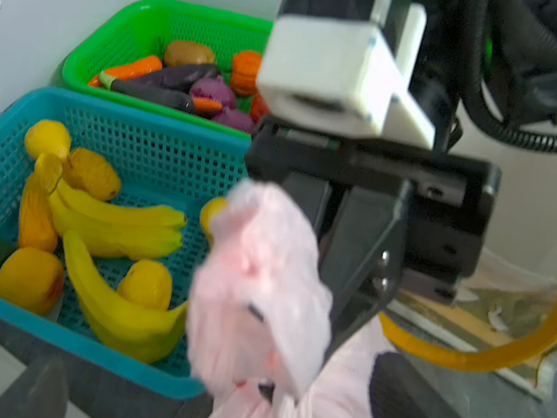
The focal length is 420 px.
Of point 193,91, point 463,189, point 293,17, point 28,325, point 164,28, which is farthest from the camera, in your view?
point 164,28

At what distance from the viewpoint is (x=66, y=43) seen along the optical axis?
558mm

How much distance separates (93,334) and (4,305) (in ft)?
0.36

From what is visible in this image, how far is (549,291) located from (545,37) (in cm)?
19.4

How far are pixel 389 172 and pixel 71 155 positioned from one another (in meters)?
0.46

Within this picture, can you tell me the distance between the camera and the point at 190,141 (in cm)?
49.0

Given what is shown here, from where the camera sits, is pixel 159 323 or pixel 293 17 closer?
pixel 293 17

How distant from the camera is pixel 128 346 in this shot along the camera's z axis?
0.39m

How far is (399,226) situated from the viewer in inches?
6.74

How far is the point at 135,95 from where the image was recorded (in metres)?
0.56

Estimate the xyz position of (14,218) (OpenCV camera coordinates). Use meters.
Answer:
(-0.336, 0.013, 0.491)

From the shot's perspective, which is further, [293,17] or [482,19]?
[482,19]

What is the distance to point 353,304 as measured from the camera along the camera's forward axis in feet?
0.64

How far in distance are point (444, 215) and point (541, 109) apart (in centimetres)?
7.5

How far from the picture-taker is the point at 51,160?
1.417 ft

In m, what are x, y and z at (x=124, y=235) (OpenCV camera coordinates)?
(-0.178, 0.027, 0.467)

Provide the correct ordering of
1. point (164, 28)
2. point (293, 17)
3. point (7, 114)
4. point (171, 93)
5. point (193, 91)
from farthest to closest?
1. point (164, 28)
2. point (193, 91)
3. point (171, 93)
4. point (7, 114)
5. point (293, 17)

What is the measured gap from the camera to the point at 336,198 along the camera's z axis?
0.598 ft

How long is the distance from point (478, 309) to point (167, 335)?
32.5 cm

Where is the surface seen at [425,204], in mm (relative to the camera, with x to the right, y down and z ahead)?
(59, -3, 187)

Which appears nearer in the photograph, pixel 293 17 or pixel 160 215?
pixel 293 17

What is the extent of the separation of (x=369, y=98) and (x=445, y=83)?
128mm

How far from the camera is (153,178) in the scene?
537 mm
